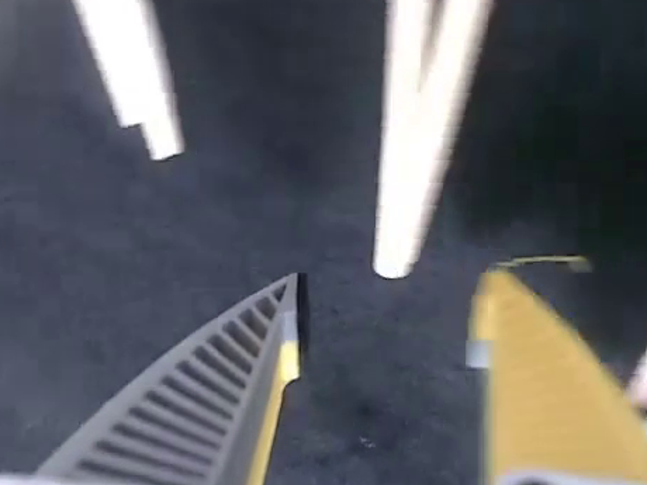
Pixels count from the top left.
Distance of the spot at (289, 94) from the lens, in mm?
About 133 mm from the camera.

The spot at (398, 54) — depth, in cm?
Roughly 12.4 cm from the viewpoint.

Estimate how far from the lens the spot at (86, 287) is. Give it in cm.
The camera is 17.0 cm from the spot at (86, 287).

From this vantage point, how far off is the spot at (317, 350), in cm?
Roughly 16.2 cm from the viewpoint.

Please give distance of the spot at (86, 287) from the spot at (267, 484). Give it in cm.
I get 7.5 cm.

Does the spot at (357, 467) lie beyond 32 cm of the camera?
No

